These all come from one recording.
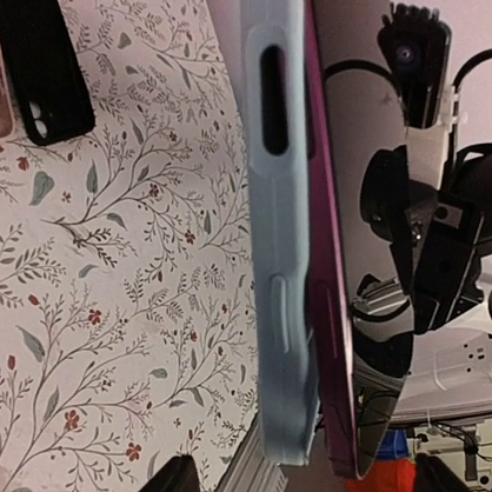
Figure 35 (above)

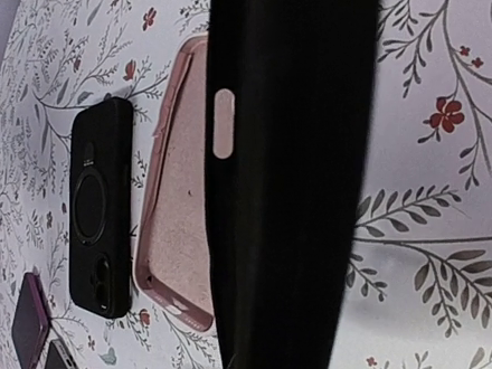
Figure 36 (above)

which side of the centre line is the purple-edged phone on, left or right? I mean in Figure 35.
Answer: right
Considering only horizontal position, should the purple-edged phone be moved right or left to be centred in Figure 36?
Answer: right
